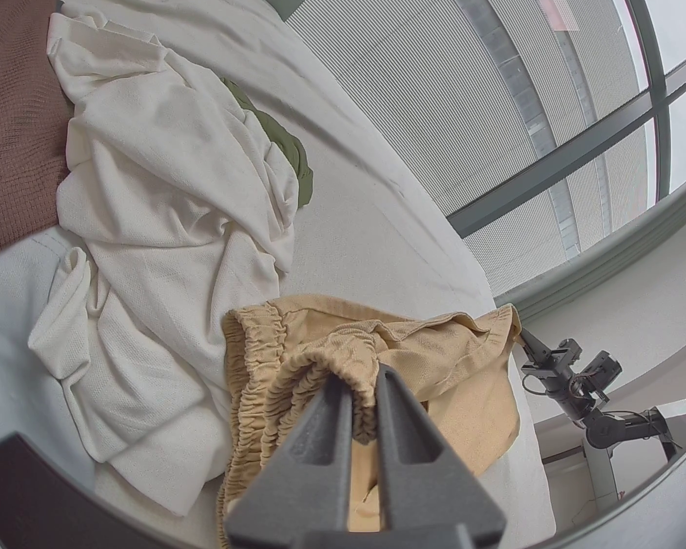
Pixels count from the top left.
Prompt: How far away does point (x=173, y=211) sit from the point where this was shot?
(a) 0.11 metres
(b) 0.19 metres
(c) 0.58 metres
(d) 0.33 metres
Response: (a)

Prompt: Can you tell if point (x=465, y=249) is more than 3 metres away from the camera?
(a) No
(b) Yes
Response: (a)

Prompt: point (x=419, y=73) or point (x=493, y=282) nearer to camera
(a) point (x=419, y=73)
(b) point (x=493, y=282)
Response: (a)

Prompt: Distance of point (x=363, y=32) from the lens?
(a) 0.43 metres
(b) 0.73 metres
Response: (b)

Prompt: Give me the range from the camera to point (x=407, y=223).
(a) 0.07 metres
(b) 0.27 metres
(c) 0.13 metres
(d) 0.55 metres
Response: (d)

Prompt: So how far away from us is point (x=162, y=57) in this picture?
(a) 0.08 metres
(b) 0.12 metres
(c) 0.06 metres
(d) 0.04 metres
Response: (b)

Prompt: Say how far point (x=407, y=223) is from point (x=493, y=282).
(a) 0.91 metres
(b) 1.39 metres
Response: (b)

